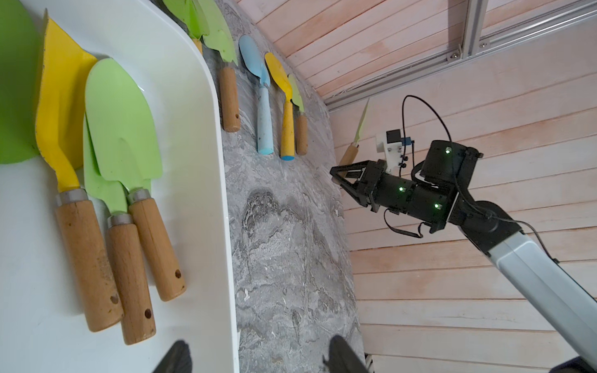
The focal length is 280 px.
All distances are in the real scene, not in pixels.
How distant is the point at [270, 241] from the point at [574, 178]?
0.690 metres

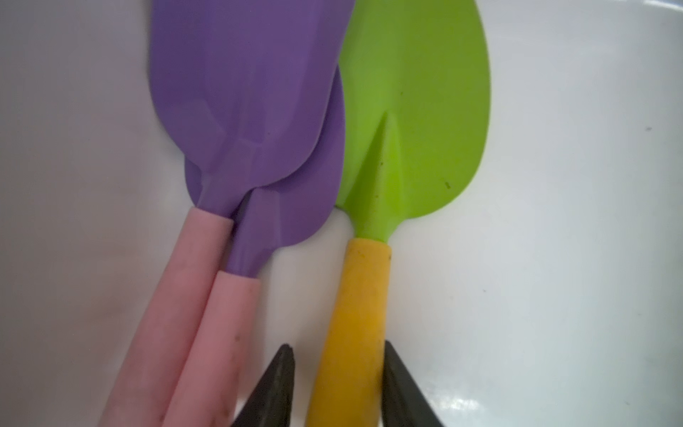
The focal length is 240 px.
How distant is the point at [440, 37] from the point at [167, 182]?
0.121 metres

